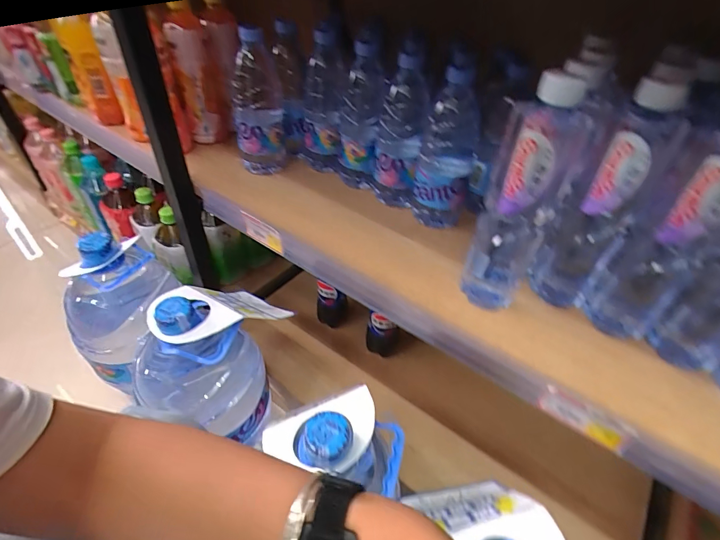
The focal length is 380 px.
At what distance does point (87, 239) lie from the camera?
0.587 meters

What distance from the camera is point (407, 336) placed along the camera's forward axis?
75.2 cm

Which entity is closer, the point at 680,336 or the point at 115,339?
the point at 680,336

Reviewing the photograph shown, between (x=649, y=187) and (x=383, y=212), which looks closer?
(x=649, y=187)

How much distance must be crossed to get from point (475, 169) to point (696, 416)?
0.346m

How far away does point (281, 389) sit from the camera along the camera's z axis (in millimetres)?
747

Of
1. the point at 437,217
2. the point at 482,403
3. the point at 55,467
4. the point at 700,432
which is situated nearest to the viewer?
the point at 55,467

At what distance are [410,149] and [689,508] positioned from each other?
618 millimetres

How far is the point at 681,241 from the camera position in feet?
1.055

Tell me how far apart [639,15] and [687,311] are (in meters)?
0.364

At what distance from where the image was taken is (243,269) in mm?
934

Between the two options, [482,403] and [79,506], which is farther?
[482,403]

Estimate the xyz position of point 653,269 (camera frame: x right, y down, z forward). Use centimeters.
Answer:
(26.8, 0.0, 35.2)

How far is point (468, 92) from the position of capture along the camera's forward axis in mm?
441

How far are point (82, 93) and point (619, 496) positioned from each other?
3.742 feet

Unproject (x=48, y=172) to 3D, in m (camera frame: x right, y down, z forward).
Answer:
(-0.835, -0.261, 1.030)

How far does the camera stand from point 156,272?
2.353 ft

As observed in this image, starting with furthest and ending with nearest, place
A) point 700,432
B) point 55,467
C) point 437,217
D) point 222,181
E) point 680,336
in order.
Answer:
point 222,181 > point 437,217 > point 680,336 > point 700,432 > point 55,467

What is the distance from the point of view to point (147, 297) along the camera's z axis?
699 millimetres

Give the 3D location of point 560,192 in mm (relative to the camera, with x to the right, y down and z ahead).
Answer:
(185, -71, 354)

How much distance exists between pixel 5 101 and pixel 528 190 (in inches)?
52.85

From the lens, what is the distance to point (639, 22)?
471 millimetres

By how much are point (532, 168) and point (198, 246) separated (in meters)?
0.588
